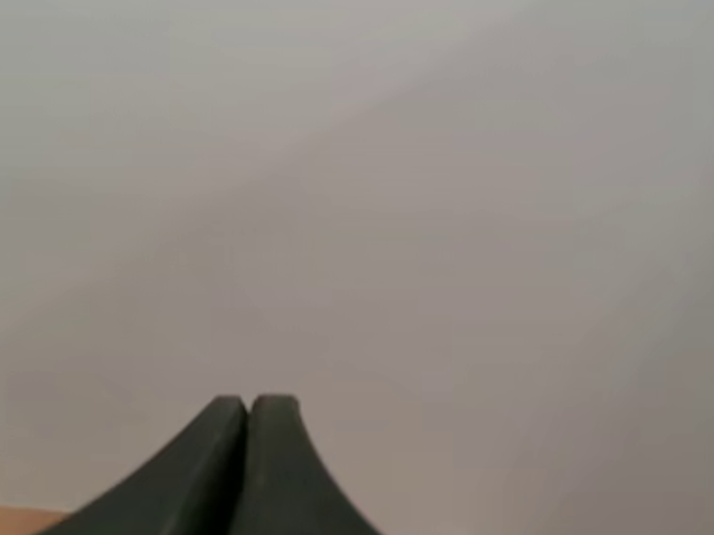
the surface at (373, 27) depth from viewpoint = 0.47 m
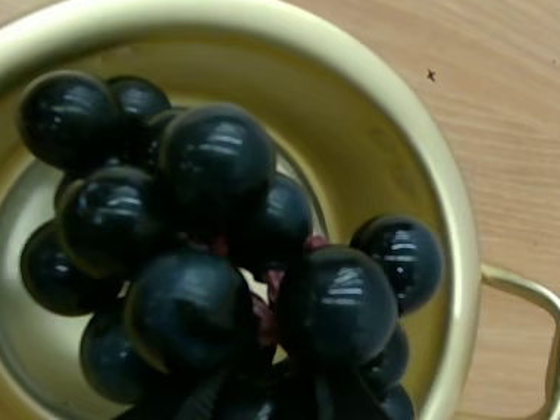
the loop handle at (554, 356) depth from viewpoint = 0.17 m
